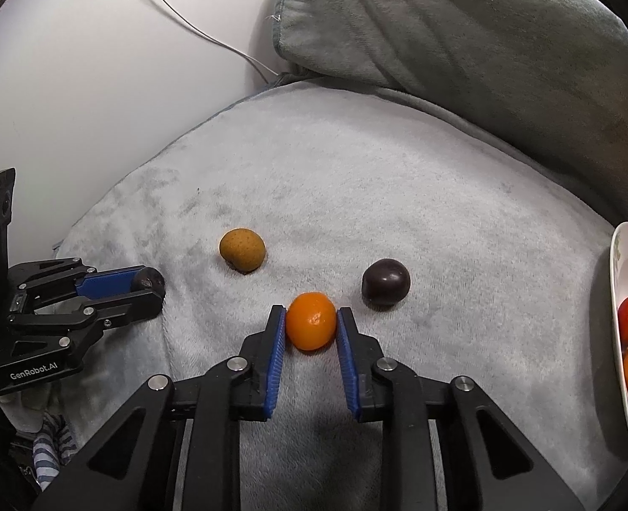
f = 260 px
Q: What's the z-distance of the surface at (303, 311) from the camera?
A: 4.5 inches
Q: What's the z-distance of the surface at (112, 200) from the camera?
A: 9.3 inches
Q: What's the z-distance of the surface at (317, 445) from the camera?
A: 3.6 inches
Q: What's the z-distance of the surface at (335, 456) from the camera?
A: 3.4 inches
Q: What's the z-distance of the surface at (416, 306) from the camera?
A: 4.9 inches
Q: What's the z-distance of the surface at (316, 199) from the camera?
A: 7.1 inches
